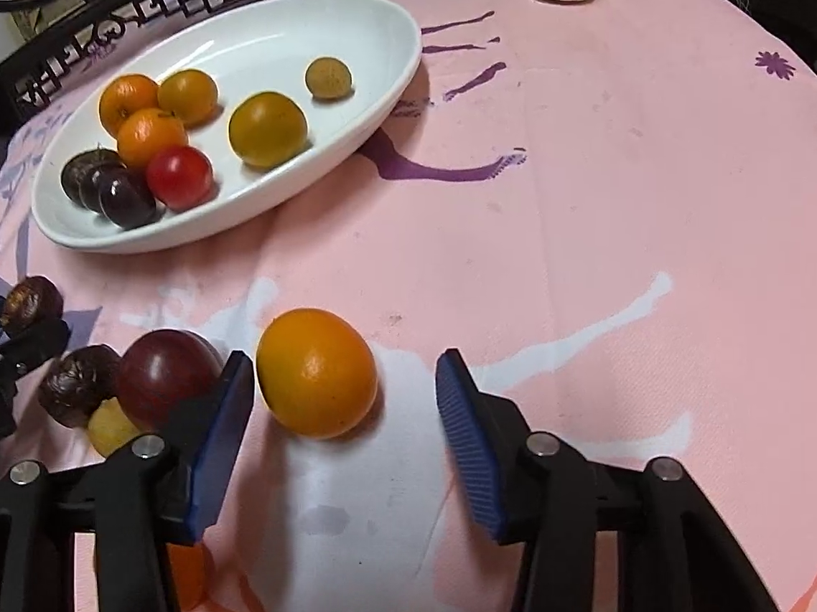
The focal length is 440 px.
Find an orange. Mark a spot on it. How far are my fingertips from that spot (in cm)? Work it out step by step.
Where the fingertips would meet: pixel (350, 370), depth ≈ 12.9 cm
Orange: pixel (315, 364), depth ≈ 11.8 cm
Ahead = object depth - fingertip depth = 11.8 - 12.9 = -1.1 cm
Right of the fingertips ≈ -1.0 cm
Down from the fingertips ≈ -0.5 cm
Total distance = √(ahead² + right² + down²) = √((-1.1)² + (-1.0)² + (-0.5)²) = 1.6 cm
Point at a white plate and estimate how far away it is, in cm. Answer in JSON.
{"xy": [259, 47], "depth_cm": 31.2}
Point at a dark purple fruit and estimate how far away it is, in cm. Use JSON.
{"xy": [128, 203], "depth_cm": 19.3}
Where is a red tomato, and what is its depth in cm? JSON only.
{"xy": [179, 176], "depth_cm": 19.2}
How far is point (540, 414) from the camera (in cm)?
11.8
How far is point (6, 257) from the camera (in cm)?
25.0
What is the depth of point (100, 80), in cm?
41.3
